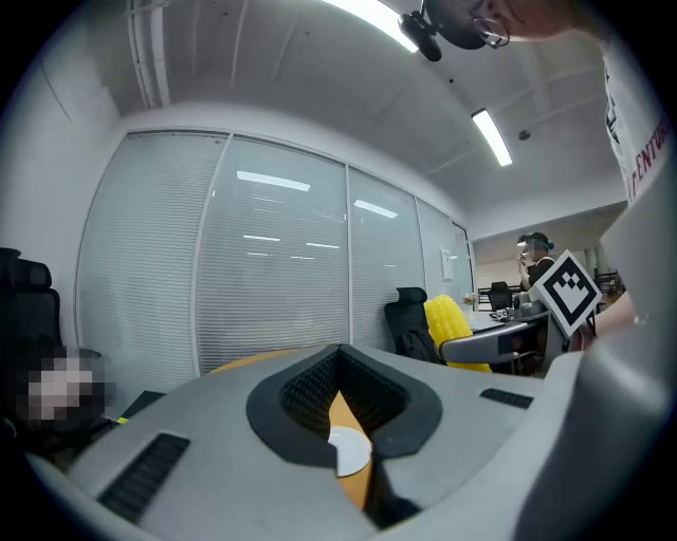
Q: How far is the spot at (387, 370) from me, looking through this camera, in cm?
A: 7.5 cm
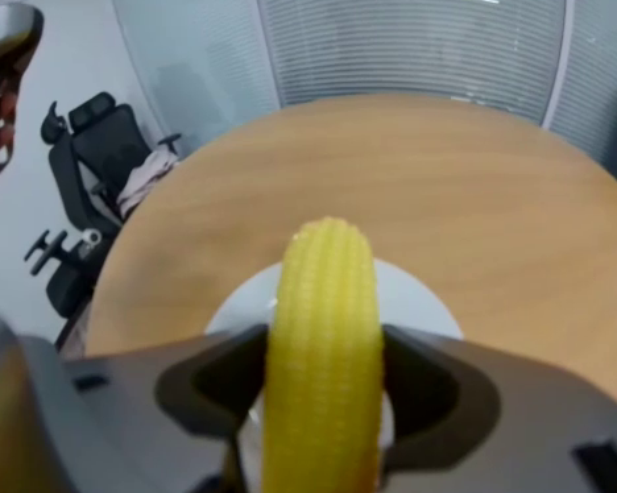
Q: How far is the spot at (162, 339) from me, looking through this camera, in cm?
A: 13.1 cm
